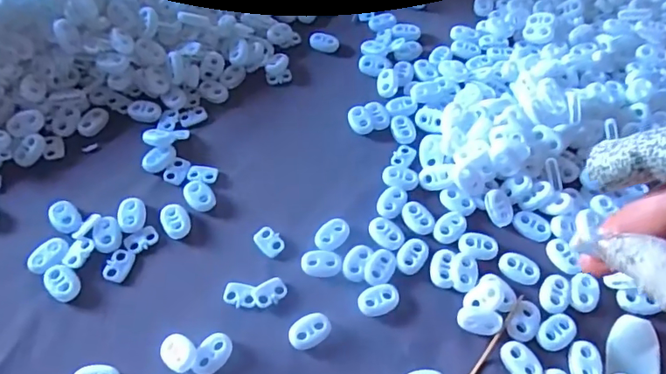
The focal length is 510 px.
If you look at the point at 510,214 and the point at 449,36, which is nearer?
the point at 510,214

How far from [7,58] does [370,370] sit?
29.5cm

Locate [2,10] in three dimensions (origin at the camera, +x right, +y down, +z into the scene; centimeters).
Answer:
(-21.0, -11.2, 32.2)

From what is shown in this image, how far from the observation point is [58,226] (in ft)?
0.956

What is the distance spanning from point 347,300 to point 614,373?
0.461ft

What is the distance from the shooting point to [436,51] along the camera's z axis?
378 mm

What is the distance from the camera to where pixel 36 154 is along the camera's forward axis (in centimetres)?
31.9

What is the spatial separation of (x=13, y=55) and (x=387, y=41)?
25.3 cm

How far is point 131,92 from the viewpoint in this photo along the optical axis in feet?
1.161

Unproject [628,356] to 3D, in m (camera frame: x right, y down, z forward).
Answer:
(0.152, 0.087, 0.261)

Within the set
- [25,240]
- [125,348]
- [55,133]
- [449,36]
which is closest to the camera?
[125,348]

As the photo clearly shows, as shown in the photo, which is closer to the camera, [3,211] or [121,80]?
[3,211]

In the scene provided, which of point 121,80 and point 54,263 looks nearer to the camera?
point 54,263

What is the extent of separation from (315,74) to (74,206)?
0.183 meters

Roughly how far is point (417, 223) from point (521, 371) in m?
0.096

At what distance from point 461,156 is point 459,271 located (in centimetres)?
7.3

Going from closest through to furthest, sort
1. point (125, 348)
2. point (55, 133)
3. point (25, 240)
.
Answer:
point (125, 348) < point (25, 240) < point (55, 133)

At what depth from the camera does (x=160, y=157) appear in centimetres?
32.0

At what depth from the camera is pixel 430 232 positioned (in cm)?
29.8

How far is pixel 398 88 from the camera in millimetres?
357

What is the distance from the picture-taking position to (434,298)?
10.94 inches

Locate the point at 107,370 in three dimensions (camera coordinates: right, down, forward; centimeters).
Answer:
(-11.1, 9.1, 25.1)

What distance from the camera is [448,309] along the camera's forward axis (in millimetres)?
275
